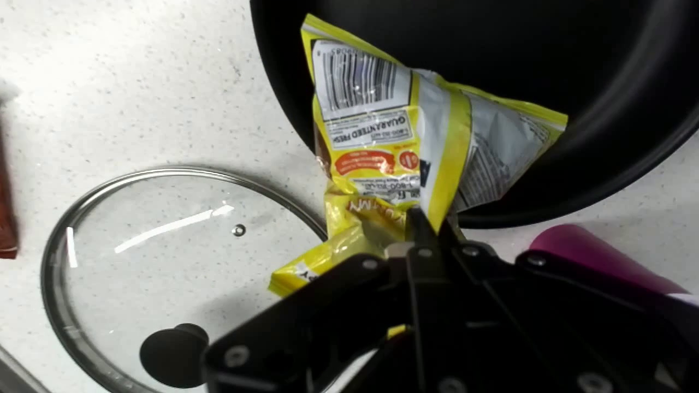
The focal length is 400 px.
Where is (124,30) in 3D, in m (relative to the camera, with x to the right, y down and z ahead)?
(-0.160, -0.113, 0.278)

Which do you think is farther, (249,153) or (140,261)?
(140,261)

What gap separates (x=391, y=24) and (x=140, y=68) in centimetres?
18.2

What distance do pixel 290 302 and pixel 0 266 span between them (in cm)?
39.3

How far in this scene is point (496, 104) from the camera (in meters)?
0.16

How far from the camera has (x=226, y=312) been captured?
36.9 cm

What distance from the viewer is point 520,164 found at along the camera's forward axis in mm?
161

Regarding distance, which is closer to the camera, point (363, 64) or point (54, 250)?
point (363, 64)

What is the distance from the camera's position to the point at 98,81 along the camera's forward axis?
0.29m

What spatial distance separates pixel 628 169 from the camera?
25.5cm

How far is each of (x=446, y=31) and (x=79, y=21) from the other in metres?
0.25

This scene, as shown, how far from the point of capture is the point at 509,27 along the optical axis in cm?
26.7

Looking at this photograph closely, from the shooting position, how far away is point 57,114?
0.991 ft

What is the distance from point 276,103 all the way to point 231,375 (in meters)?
0.24

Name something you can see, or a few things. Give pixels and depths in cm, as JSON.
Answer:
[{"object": "bag", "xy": [371, 131], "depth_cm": 16.2}]

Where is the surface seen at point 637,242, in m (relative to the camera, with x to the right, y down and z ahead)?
(0.234, 0.041, 0.329)

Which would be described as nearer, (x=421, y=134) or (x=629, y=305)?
(x=629, y=305)

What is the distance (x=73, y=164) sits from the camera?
1.041 feet
